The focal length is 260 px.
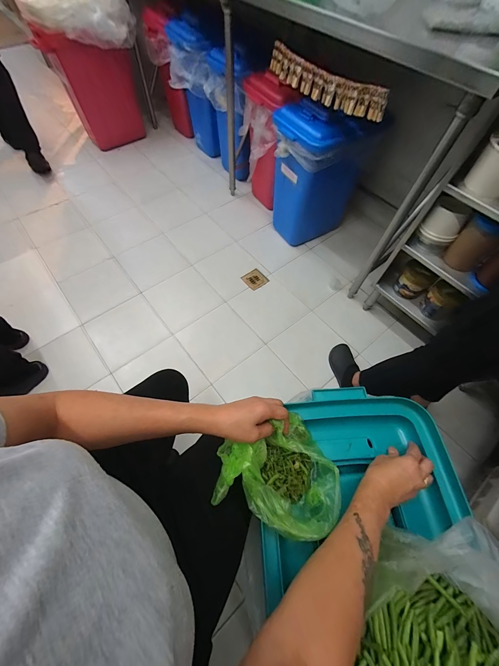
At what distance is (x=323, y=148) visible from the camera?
102.2cm

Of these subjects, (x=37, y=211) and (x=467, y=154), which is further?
(x=37, y=211)

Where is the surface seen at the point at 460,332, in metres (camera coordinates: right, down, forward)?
(0.576, -0.002, 0.711)

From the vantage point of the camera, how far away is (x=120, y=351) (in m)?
1.224

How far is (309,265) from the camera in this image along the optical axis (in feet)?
4.823

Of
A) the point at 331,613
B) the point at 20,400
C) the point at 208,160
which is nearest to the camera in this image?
the point at 331,613

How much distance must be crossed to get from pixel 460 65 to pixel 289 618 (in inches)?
54.13

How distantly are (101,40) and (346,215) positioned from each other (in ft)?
5.812

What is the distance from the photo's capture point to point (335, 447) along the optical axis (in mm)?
483

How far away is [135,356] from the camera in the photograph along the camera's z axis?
1.229 meters

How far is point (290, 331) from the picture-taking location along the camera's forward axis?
1.237m

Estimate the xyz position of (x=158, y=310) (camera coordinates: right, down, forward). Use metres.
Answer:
(-0.453, -0.113, 1.299)

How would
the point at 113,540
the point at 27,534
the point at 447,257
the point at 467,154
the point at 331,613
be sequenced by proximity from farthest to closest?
the point at 447,257 > the point at 467,154 > the point at 331,613 > the point at 113,540 > the point at 27,534

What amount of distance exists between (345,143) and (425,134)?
47.2cm

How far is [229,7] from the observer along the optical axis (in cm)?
104.6

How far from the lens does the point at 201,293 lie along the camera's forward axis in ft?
4.328

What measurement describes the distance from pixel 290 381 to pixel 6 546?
1005mm

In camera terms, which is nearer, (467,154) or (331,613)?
(331,613)

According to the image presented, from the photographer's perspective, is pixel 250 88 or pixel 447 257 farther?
pixel 250 88

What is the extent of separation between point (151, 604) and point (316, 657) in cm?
16.1

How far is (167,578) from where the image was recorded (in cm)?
20.1

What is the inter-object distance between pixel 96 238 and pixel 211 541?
1.564m

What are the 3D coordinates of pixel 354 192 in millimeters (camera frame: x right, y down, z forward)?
(612, -823, 1522)
